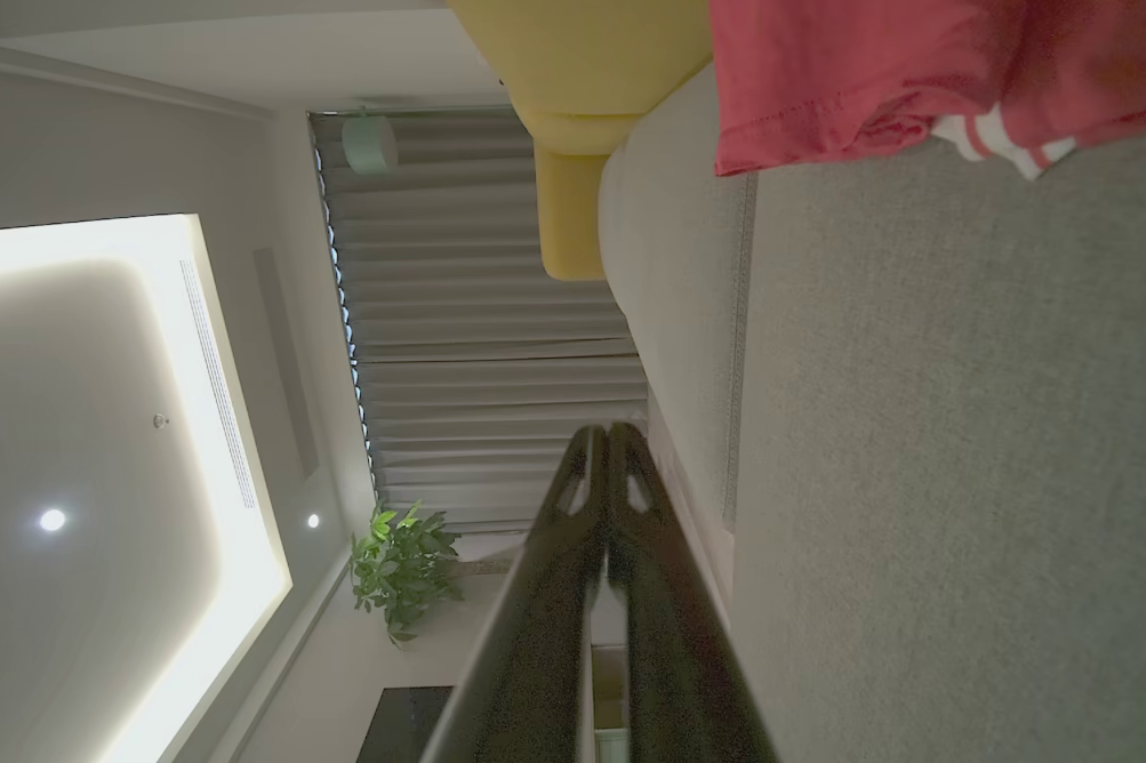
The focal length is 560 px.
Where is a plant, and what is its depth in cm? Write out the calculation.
Pixel: (405, 555)
Edge pixels: (353, 580), (450, 569)
Apparent span = √((450 − 353)² + (580 − 569)²) = 98 px
Real span ≈ 58.5 cm
Depth = focal length × real span / apparent span = 560 × 58.5 / 98 = 334.3 cm
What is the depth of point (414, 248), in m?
3.65
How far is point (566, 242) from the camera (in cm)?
284.5
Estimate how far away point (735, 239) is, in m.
0.55
